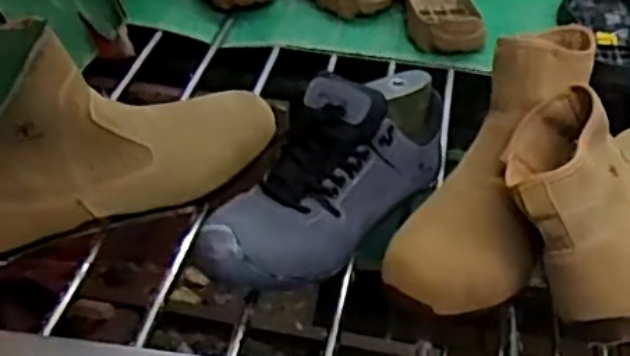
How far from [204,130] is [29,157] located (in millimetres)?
142

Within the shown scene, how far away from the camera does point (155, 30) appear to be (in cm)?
94.9

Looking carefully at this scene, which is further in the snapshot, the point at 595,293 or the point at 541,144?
the point at 541,144

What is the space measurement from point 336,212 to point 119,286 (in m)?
0.43

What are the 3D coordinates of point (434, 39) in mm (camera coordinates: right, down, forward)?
(140, -161, 906)

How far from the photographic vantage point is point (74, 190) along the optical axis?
0.63 meters

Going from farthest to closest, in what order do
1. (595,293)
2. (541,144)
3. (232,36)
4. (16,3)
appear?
(232,36), (16,3), (541,144), (595,293)

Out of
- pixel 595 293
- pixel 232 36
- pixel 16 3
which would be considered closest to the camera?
pixel 595 293

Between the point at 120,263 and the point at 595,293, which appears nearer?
the point at 595,293

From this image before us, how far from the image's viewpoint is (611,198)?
55.8cm

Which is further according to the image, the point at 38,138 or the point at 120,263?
the point at 120,263

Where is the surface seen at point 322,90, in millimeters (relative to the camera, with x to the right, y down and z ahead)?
(7, -70, 628)

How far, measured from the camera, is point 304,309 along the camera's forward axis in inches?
35.57

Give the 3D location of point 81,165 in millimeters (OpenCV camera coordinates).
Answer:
(-180, -9, 631)

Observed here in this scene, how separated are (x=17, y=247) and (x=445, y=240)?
0.34 m

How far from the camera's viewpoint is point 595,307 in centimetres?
54.2

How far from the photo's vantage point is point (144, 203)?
25.99 inches

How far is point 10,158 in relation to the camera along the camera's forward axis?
0.60m

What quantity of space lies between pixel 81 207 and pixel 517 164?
1.132ft

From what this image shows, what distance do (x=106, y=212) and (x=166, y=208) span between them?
4.8cm

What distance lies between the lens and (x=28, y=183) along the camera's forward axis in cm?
61.5

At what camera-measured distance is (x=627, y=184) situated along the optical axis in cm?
59.8

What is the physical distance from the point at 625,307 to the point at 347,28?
0.54 metres
